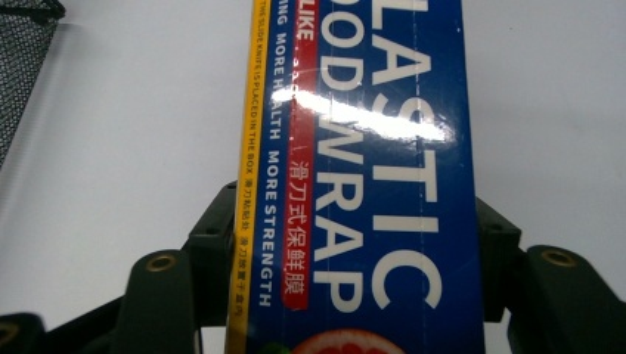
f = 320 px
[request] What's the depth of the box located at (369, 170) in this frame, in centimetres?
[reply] Somewhere near 7.5 cm.
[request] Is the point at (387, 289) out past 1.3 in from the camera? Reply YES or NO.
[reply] YES
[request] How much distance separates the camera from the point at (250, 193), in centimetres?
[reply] I'd estimate 7.4 cm.
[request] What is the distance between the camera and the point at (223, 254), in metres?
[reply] The point at (223, 254) sits about 0.070 m away.
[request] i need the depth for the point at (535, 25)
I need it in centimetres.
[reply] It's roughly 22.4 cm from the lens.
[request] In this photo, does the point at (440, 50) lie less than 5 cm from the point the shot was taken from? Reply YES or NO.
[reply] NO
